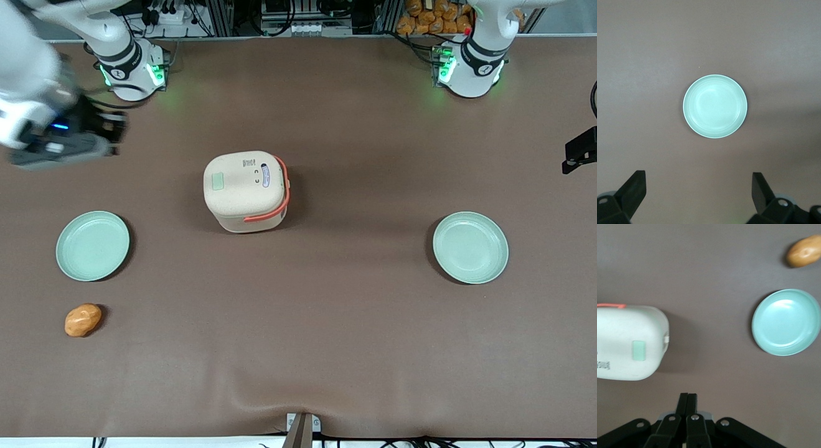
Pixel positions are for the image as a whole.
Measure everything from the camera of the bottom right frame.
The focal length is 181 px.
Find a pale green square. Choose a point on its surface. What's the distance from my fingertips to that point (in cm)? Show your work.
Where the fingertips would meet: pixel (690, 398), depth: about 15.5 cm
Pale green square: pixel (639, 351), depth: about 38.1 cm
Forward = object depth - fingertip depth = 38.1 - 15.5 = 22.6 cm
Right of the fingertips: about -12.2 cm
Down from the fingertips: about -2.2 cm
Total distance = sqrt(forward^2 + right^2 + down^2) = sqrt(22.6^2 + (-12.2)^2 + (-2.2)^2) = 25.8 cm
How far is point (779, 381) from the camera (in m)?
0.593
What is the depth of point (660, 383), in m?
0.598
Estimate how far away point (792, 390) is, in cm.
60.0
